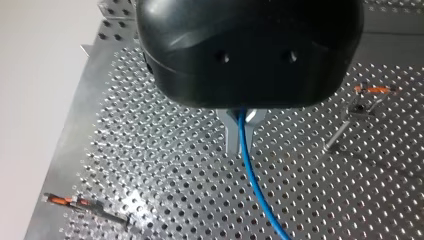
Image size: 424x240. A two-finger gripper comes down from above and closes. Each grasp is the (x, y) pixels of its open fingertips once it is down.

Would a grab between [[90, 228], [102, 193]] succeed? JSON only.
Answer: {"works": false, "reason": "misses"}

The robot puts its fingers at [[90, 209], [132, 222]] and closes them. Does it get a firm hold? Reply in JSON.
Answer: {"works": false, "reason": "misses"}

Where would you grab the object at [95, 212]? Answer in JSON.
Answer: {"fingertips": [[58, 227], [77, 181]]}

